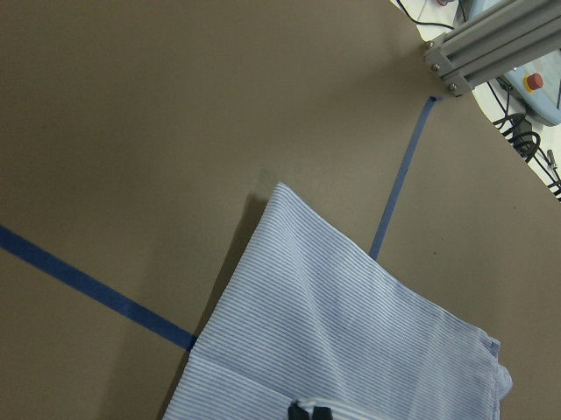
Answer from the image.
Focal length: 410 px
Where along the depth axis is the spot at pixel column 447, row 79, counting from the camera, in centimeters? 46.1 centimeters
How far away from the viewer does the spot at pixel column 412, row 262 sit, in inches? 15.6 inches
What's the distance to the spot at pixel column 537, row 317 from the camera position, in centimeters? 50.4 centimeters
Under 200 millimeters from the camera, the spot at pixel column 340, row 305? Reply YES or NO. NO
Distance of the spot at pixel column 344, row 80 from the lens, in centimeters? 39.1 centimeters
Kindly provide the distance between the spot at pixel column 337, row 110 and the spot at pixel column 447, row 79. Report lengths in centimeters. 16.8 centimeters
